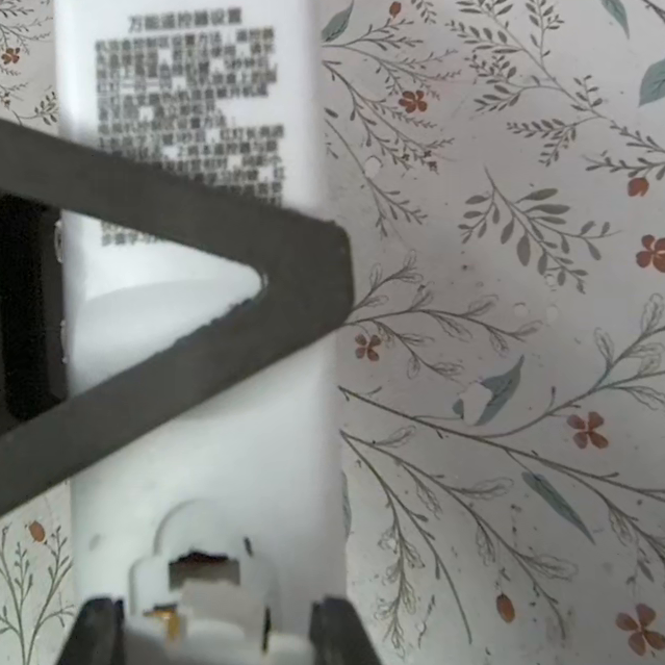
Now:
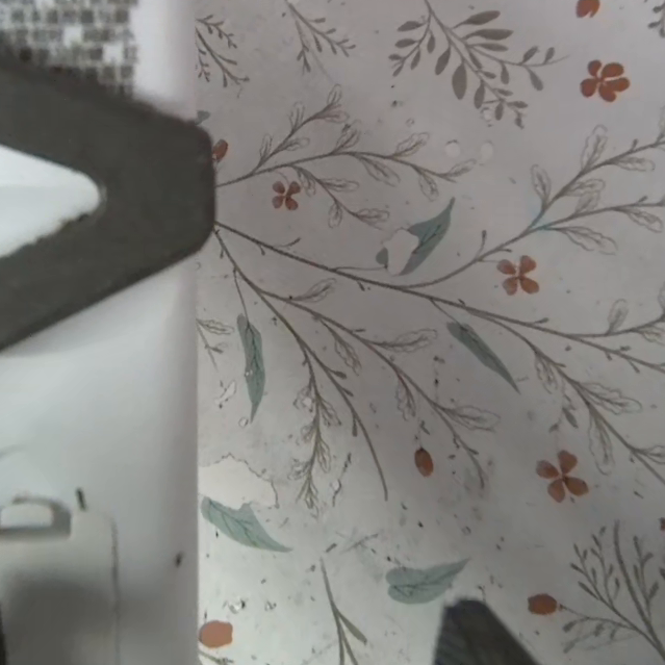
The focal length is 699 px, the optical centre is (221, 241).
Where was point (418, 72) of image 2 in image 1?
[486, 240]
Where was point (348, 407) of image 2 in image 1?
[430, 550]
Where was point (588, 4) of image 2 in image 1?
[638, 185]
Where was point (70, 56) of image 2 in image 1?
moved
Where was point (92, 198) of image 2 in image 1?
moved
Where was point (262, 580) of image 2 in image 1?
out of view
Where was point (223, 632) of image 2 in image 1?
out of view
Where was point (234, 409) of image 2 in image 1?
hidden
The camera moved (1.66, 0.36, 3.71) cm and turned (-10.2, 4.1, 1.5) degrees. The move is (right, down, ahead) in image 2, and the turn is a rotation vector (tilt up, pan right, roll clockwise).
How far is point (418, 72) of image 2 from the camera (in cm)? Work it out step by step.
Same point in image 1: (486, 240)
Lens distortion: small, but non-square pixels can throw off triangulation
Depth ≈ 27.4 cm
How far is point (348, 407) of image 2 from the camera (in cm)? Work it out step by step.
Same point in image 1: (430, 550)
Lens distortion: small, but non-square pixels can throw off triangulation
Depth ≈ 23.8 cm
